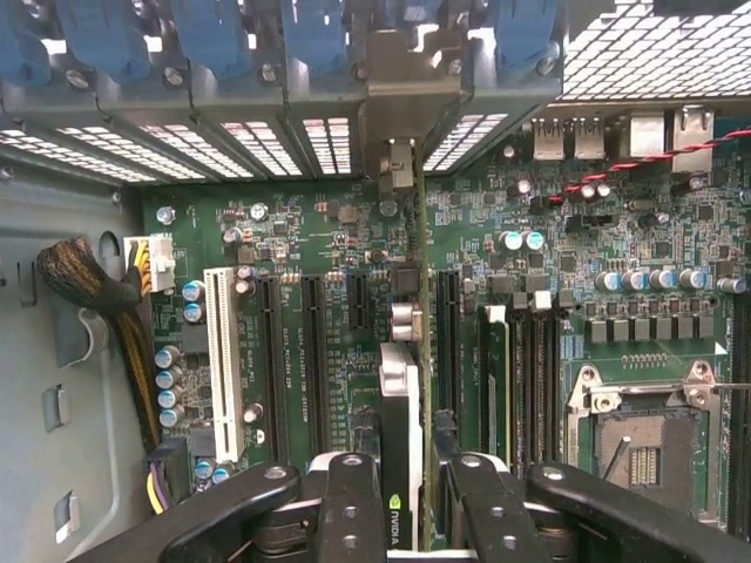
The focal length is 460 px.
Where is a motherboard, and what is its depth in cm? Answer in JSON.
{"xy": [582, 313], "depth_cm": 21.8}
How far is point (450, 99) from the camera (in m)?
0.104
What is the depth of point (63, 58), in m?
0.095
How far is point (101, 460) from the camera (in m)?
0.180
